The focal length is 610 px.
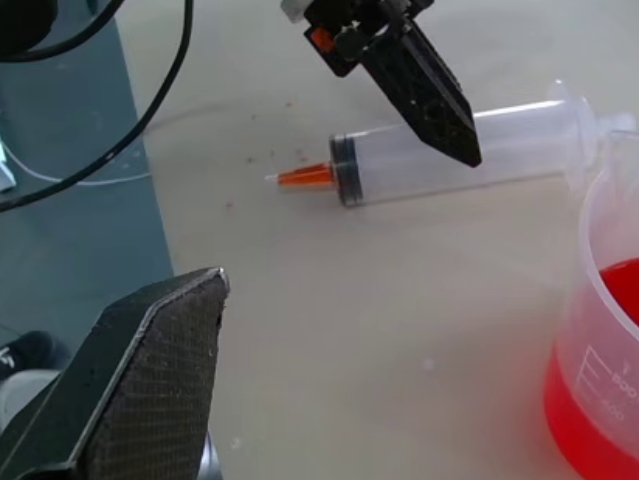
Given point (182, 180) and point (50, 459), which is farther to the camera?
point (182, 180)

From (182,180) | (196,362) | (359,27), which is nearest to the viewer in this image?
(196,362)

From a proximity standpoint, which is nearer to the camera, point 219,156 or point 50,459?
point 50,459

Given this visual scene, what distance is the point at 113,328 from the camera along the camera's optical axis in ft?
0.25

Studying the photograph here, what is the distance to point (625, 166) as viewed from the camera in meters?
0.20

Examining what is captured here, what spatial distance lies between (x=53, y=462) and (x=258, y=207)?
283 mm

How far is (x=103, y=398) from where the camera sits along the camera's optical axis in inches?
2.53

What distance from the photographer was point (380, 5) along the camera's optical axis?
0.921ft

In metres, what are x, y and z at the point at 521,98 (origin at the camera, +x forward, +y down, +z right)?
(0.366, -0.087, 0.124)

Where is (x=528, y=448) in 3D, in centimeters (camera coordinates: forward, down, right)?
(23.3, 8.2, 8.3)

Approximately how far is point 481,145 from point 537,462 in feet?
0.55

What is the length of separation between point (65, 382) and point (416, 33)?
10.25 inches

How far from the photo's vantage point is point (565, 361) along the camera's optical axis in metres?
0.20

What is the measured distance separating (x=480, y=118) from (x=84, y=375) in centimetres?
29.5

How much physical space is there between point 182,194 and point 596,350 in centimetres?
24.5

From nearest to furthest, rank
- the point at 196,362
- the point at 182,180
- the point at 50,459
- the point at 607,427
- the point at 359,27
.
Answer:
the point at 50,459 → the point at 196,362 → the point at 607,427 → the point at 359,27 → the point at 182,180

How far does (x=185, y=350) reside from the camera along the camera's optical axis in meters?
0.08

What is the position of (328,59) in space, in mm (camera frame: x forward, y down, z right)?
(309, -90, 5)

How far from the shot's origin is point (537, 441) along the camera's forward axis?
233 millimetres

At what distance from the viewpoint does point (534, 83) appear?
375 mm

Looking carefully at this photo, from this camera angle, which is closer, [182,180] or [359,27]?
[359,27]

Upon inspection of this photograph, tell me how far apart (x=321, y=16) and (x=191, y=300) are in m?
0.23

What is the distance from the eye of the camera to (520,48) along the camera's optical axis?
401 mm
